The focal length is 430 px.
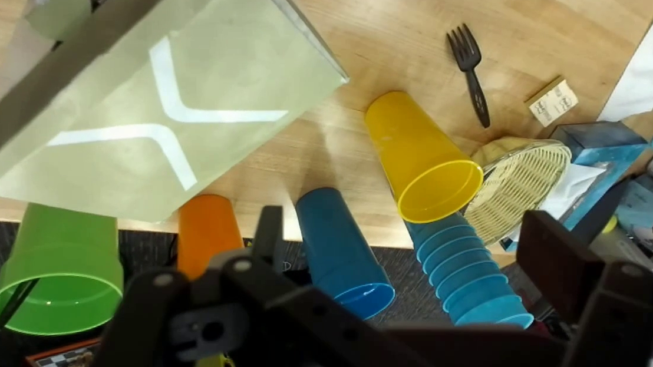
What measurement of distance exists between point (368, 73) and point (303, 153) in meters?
0.119

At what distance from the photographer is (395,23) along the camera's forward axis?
1.349ft

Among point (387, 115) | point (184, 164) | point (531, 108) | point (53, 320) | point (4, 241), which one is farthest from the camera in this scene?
point (4, 241)

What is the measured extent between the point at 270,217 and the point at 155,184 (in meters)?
0.128

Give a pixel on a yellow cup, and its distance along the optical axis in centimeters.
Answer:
[414, 147], 40.7 centimeters

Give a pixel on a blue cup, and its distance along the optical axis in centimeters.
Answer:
(336, 246), 49.2 centimeters

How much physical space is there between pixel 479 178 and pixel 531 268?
0.925 feet

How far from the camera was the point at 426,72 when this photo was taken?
466 millimetres

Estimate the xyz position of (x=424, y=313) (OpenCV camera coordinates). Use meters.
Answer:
(0.799, 1.057, 3.551)

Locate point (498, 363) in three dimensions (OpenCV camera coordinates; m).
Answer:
(0.034, 0.035, 0.086)

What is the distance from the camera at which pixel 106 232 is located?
364mm

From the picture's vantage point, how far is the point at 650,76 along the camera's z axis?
1.981 ft

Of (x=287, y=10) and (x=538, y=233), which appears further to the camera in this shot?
(x=287, y=10)

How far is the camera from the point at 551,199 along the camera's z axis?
2.250ft

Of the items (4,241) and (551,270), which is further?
(4,241)

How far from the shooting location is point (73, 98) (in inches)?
6.82

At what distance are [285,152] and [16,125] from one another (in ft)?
1.053

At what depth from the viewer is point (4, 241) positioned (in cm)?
169.4

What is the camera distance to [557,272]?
13.6cm
